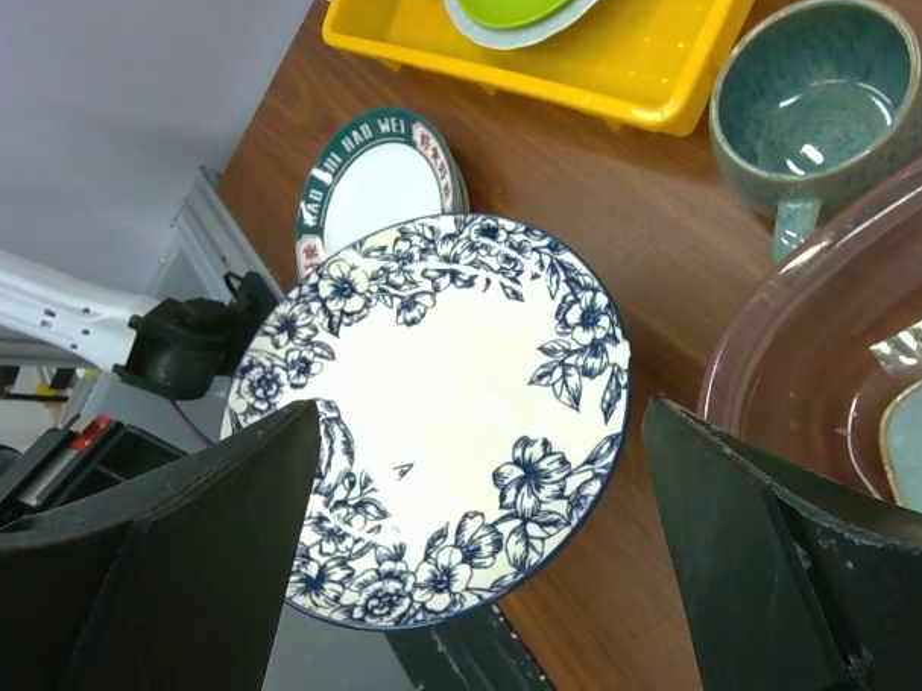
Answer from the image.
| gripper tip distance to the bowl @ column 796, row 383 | 27.6 centimeters. |
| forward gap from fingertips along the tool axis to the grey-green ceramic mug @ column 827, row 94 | 24.6 centimeters. |
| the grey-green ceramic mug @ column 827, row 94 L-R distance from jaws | Right by 19.9 centimeters. |
